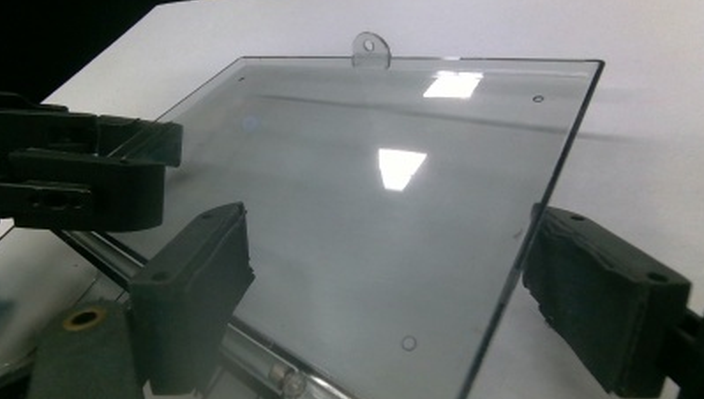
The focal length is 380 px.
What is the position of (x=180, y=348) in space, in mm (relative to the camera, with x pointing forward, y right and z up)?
(63, -28, -25)

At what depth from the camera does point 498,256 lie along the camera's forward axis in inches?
4.08

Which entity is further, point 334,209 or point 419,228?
point 334,209

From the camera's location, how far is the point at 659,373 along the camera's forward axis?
0.060m

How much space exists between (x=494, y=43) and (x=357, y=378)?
0.169 meters

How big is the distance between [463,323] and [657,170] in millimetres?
84

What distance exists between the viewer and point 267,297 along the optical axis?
0.422 ft

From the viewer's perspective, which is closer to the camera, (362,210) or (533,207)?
(533,207)

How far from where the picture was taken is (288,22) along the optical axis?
294 mm

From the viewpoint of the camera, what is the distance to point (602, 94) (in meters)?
0.147

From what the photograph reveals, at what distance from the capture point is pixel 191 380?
6.5 cm

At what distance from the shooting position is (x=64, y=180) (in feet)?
0.323

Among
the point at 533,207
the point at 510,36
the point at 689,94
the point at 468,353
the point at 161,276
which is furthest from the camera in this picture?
the point at 510,36

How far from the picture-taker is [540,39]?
0.179 meters

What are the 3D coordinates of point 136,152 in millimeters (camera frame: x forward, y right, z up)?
(187, -105, 23)

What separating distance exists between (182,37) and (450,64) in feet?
0.926

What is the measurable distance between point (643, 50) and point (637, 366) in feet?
0.477

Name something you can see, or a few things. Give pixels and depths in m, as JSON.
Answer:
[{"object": "hinge", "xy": [270, 369], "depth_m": 0.068}]
